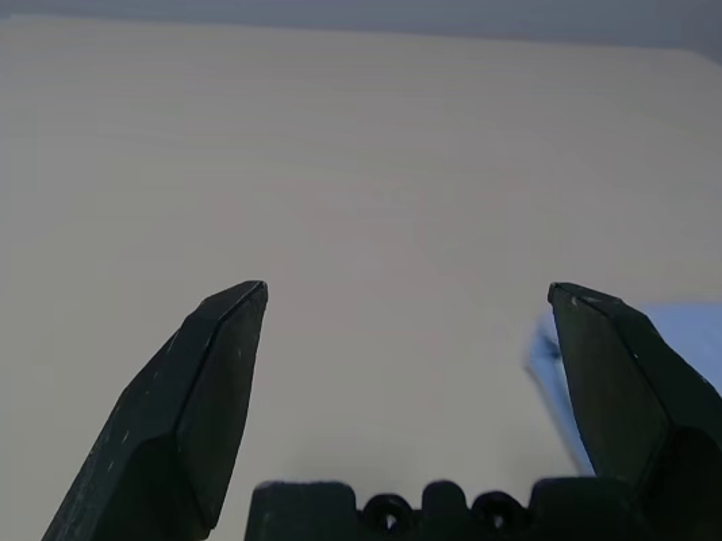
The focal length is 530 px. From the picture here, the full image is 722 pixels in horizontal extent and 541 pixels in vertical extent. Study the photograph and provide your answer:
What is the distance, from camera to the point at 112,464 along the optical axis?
0.07 m

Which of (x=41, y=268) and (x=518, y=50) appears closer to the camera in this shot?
(x=41, y=268)

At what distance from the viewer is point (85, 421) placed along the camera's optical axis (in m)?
0.21

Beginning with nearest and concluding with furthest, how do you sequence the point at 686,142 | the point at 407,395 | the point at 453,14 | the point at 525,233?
the point at 407,395
the point at 525,233
the point at 686,142
the point at 453,14

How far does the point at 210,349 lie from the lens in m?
0.09

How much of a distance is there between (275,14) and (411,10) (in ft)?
0.62

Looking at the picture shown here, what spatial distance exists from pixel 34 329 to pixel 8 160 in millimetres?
262

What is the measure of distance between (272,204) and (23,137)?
28.8 centimetres

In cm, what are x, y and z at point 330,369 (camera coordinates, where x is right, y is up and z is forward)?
(-1.3, -4.4, 24.0)

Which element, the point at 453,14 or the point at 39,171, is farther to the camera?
the point at 453,14

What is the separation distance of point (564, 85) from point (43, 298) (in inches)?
23.47

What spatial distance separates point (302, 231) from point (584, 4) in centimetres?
58.7

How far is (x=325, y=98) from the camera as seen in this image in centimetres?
58.7

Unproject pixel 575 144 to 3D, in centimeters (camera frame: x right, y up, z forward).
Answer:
(19.7, 11.6, 49.3)

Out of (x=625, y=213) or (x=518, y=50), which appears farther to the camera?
(x=518, y=50)

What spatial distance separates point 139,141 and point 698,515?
49.8 centimetres

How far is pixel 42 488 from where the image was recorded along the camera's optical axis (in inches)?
7.33

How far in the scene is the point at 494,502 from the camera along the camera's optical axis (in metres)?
0.06

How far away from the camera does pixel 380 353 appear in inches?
9.83

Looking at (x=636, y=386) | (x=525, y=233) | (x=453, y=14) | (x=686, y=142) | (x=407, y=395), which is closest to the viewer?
(x=636, y=386)

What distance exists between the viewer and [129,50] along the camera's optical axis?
0.72 m

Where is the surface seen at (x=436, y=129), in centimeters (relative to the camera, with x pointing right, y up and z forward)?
(7.3, 13.7, 51.6)

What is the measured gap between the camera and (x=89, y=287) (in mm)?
290
